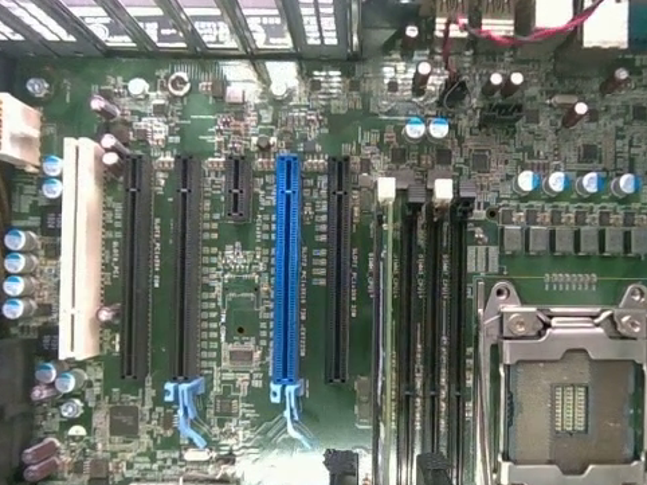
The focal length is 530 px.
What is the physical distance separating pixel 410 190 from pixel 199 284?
94mm

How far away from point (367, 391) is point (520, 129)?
12.7 centimetres

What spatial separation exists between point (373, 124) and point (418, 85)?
0.95 inches

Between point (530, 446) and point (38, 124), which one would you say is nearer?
point (530, 446)

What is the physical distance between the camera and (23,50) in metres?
0.229

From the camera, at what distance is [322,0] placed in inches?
7.11

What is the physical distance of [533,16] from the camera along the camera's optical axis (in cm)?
19.6

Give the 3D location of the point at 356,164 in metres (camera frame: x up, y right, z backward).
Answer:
(0.032, 0.014, -0.223)

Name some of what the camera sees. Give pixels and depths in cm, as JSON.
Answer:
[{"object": "motherboard", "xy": [242, 347], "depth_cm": 22.0}]

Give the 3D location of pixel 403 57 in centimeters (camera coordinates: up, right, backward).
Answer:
(7.8, 3.4, -22.5)

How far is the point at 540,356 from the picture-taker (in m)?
0.204

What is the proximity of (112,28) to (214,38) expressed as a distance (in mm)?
38

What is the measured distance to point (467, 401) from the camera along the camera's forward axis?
0.210 meters

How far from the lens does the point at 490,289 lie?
0.703 ft

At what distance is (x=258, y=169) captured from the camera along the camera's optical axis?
22.5 cm

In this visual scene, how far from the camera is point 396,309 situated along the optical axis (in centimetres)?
21.5
